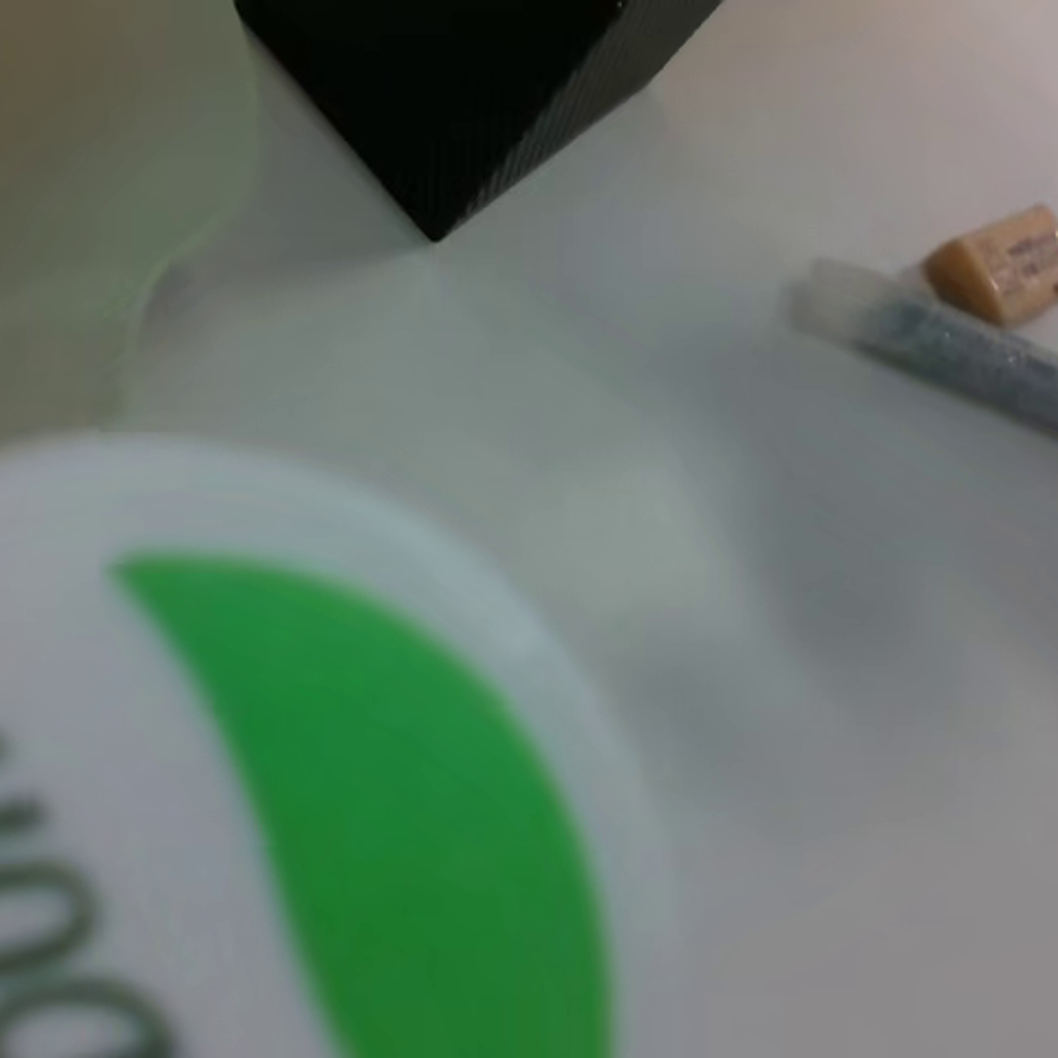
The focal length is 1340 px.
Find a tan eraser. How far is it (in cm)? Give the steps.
Pixel: (1006, 274)
Endpoints: (987, 228), (1026, 319)
Span in the image = √((1026 - 987)² + (319 - 228)²) = 99 px
Actual span ≈ 2.2 cm
Distance = focal length · actual span / span in the image = 1340 · 2.2 / 99 = 29.8 cm
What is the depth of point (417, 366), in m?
0.256
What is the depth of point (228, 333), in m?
0.244
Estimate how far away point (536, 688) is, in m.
0.246
